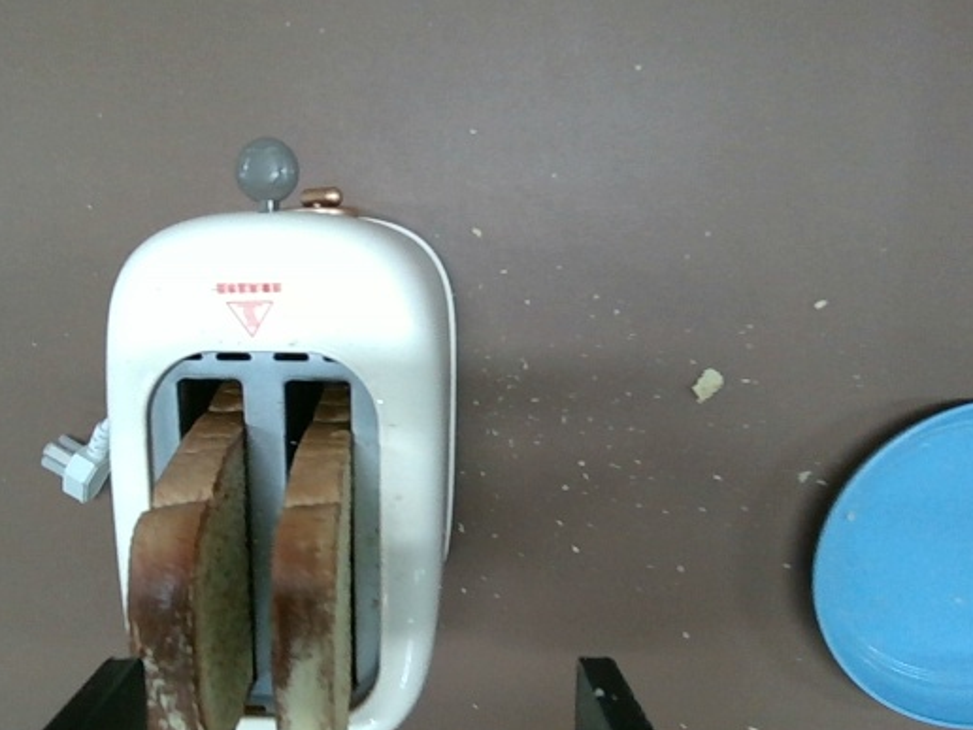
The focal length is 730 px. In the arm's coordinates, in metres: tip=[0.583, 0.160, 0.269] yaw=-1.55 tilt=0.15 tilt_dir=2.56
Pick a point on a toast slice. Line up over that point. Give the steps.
Toast slice: at (313, 595)
Going straight down, the gripper lands at: (408, 494)
Gap right in the image ≈ -0.020 m
Gap up in the image ≈ -0.004 m
Image right, in the arm's axes = (cos(yaw), sin(yaw)) = (cos(-1.55), sin(-1.55)) = (0.021, -1.000)
Image up, in the arm's axes = (-sin(yaw), cos(yaw)) = (1.000, 0.021)
Move = gap right * image right + gap up * image up = -0.020 * (0.021, -1.000) + (-0.004) * (1.000, 0.021) = (-0.004, 0.020) m
New position = tip + move = (0.583, 0.160) + (-0.004, 0.020) = (0.579, 0.180) m
Distance to move = sqrt((-0.004)^2 + 0.020^2) = 0.02040 m
Already lined up (within 0.02 m)? 0.02040 >= 0.02, so no
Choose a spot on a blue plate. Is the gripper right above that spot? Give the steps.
Blue plate: at (913, 547)
Going straight down, the gripper lands at: (408, 494)
Gap right in the image ≈ 0.281 m
Gap up in the image ≈ -0.089 m
Image right, in the arm's axes = (cos(yaw), sin(yaw)) = (cos(-1.55), sin(-1.55)) = (0.021, -1.000)
Image up, in the arm's axes = (-sin(yaw), cos(yaw)) = (1.000, 0.021)
Move = gap right * image right + gap up * image up = 0.281 * (0.021, -1.000) + (-0.089) * (1.000, 0.021) = (-0.083, -0.283) m
New position = tip + move = (0.583, 0.160) + (-0.083, -0.283) = (0.500, -0.123) m
Distance to move = sqrt((-0.083)^2 + (-0.283)^2) = 0.295 m
Lined up (within 0.02 m)? 0.295 >= 0.02, so no
